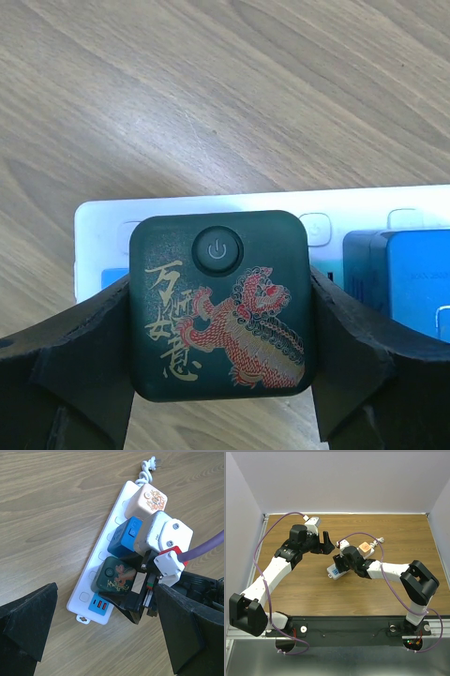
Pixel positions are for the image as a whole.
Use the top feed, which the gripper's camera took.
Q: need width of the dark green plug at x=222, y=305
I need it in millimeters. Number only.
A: 51
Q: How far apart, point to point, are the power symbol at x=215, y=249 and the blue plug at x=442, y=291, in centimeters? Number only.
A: 7.3
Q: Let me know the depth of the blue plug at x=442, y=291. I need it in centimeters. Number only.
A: 11.6
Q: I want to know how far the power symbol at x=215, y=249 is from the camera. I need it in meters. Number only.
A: 0.105
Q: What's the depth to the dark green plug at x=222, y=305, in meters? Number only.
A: 0.103
